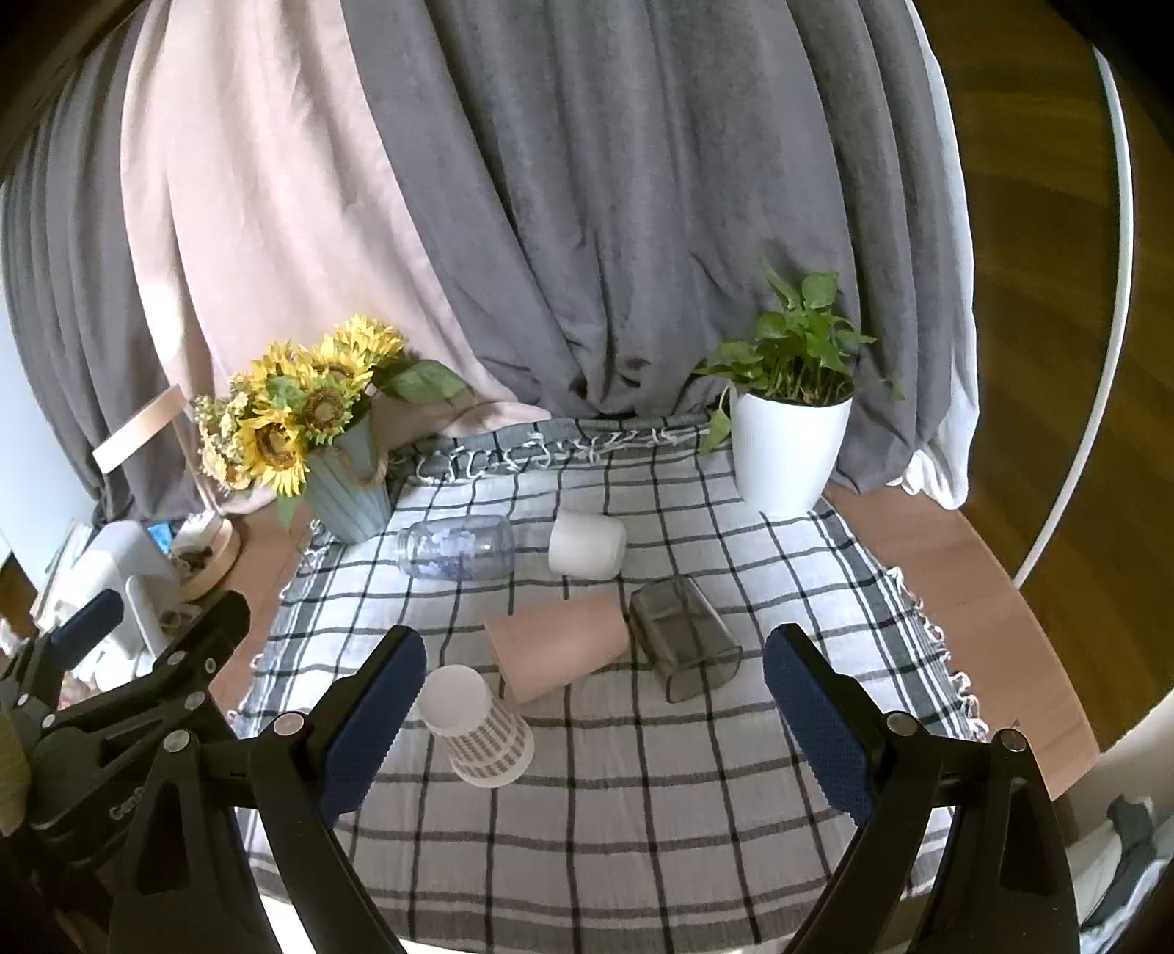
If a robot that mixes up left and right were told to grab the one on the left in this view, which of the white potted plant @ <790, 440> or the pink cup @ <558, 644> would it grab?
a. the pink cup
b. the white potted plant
b.
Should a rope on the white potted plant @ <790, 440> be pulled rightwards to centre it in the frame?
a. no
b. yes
a.
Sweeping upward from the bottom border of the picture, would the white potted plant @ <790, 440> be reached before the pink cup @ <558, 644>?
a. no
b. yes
a.
